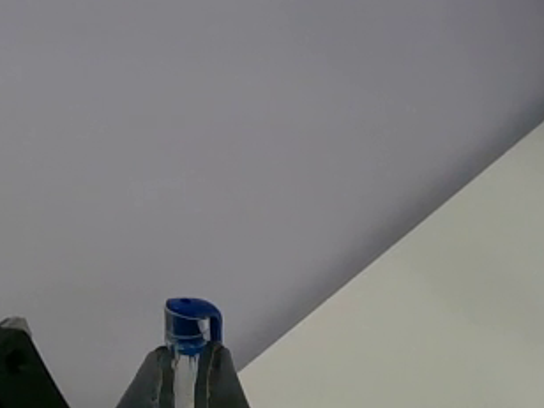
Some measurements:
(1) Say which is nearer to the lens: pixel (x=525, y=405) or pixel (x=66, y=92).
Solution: pixel (x=525, y=405)
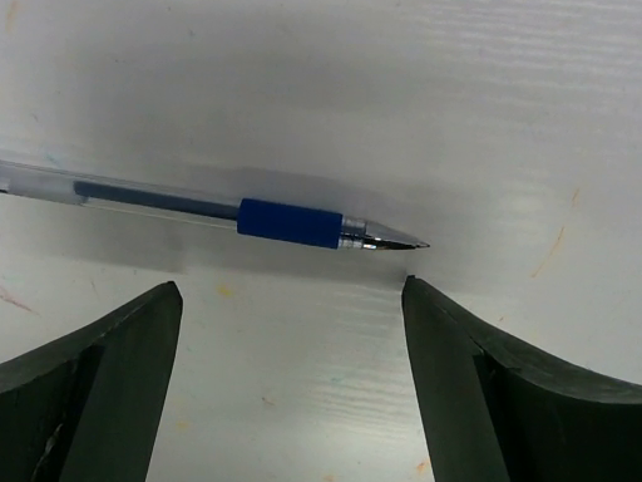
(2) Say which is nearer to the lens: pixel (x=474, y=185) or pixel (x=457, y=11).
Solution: pixel (x=457, y=11)
